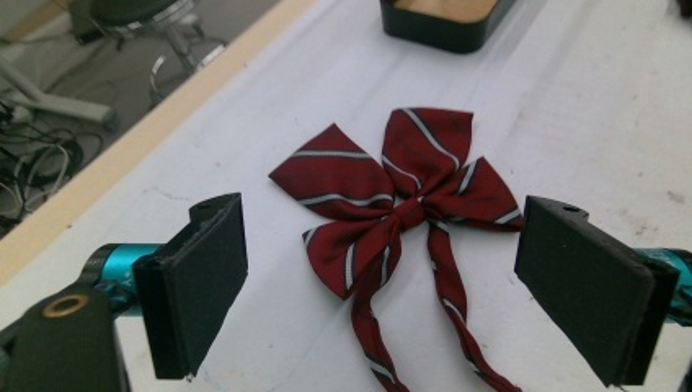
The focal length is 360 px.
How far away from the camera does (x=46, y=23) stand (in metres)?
1.768

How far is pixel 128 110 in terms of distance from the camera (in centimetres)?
136.7

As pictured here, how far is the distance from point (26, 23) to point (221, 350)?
231.0cm

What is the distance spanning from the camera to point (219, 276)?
84 millimetres

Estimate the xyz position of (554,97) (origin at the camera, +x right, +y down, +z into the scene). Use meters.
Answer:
(0.154, -0.073, 0.261)

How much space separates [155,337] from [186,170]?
0.233 meters

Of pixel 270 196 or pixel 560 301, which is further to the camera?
pixel 270 196

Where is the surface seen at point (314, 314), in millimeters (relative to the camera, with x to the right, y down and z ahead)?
(-18, 68, 203)

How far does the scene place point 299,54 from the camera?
1.095ft

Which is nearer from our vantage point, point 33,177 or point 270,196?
point 270,196

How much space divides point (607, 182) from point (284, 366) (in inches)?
8.73

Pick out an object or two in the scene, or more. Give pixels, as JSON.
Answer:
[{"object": "striped bow tie", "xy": [392, 200]}]

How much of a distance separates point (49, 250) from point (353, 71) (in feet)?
0.894

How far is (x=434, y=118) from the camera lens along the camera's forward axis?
25.4 cm

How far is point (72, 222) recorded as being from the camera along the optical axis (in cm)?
26.7

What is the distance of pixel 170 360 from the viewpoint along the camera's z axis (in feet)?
0.224

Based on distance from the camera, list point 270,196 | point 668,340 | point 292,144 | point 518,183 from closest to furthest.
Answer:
point 668,340
point 518,183
point 270,196
point 292,144

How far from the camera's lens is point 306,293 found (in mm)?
210
